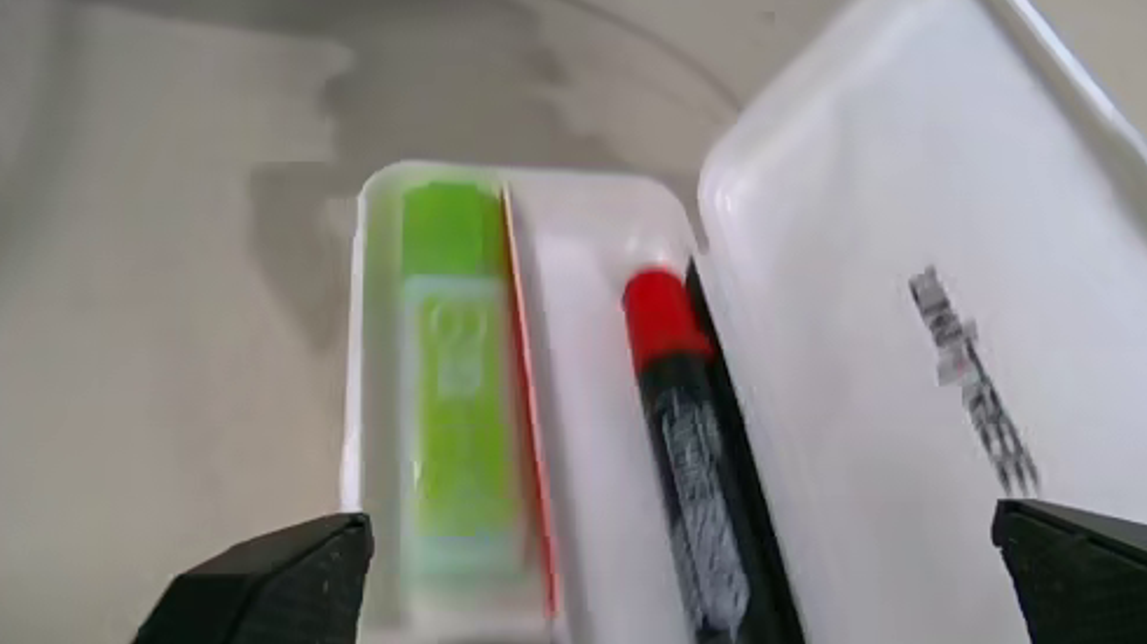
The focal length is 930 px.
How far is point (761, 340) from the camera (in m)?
0.22
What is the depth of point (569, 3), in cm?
33.2
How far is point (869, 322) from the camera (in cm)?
19.5
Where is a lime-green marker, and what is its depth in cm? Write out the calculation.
Pixel: (462, 514)
Endpoints: (403, 383), (513, 382)
Apparent size = sqrt((513 - 403)**2 + (383 - 382)**2) = 110 px
Real size ~ 2.3 cm
Distance from the camera = focal length * real size / apparent size = 930 * 2.3 / 110 = 19.4 cm
